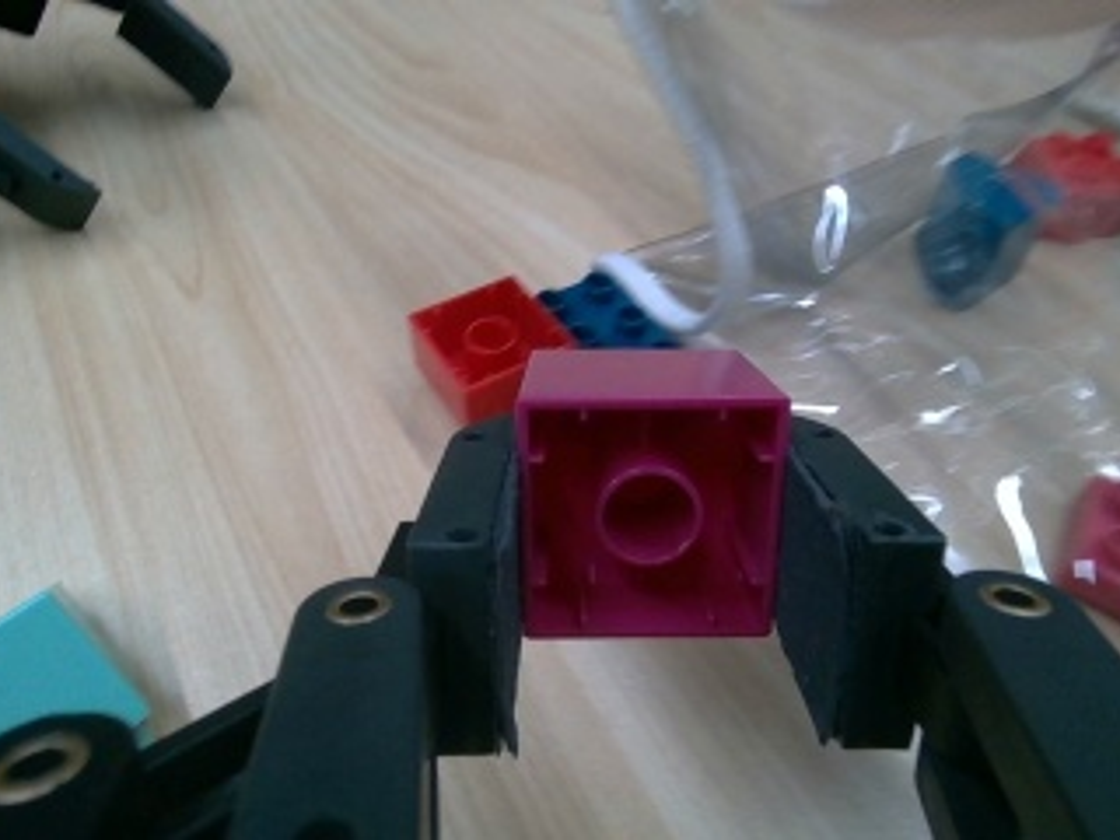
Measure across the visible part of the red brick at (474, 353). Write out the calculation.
True span ≈ 3.5 cm
Endpoints: (433, 383), (540, 305)
Apparent span = √((540 - 433)² + (383 - 305)²) = 132 px
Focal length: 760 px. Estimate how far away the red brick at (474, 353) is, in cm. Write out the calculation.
Depth = focal length · true span / apparent span = 760 · 3.5 / 132 = 20.2 cm
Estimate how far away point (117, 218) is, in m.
0.255
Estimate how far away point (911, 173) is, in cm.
27.6
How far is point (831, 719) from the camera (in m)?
0.078
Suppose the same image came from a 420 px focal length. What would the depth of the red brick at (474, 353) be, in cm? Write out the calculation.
Depth = focal length · true span / apparent span = 420 · 3.5 / 132 = 11.1 cm
